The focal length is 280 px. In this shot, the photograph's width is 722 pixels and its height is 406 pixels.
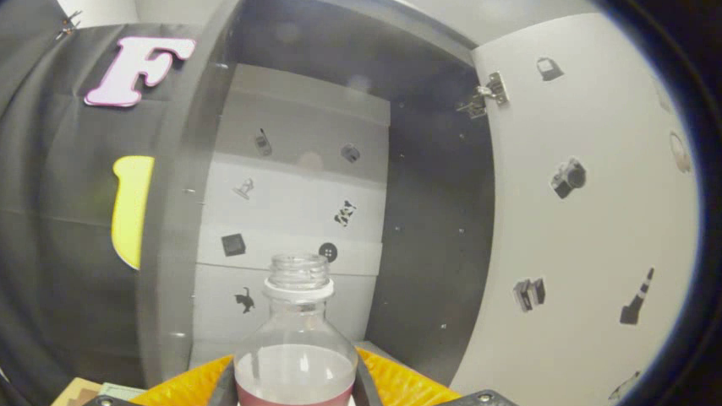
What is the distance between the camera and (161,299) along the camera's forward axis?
13.1 centimetres

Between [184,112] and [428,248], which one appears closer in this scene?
[184,112]

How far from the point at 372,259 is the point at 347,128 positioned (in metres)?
0.317

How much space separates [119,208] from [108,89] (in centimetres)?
41.1

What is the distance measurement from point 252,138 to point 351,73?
24.4cm

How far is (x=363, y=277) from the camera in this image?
537 mm

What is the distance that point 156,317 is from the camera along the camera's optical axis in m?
0.120

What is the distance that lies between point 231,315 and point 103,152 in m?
0.547

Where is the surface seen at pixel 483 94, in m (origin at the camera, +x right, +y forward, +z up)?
(0.193, 0.348, 0.181)

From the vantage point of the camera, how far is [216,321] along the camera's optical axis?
383 millimetres

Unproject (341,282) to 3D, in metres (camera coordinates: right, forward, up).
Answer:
(-0.035, 0.510, -0.177)

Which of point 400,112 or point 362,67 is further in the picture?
point 400,112

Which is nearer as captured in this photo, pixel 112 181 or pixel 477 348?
pixel 477 348

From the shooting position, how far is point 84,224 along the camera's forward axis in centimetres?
36.6

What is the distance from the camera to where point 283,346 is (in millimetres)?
93

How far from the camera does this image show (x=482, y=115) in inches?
14.24

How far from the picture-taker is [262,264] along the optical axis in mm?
437
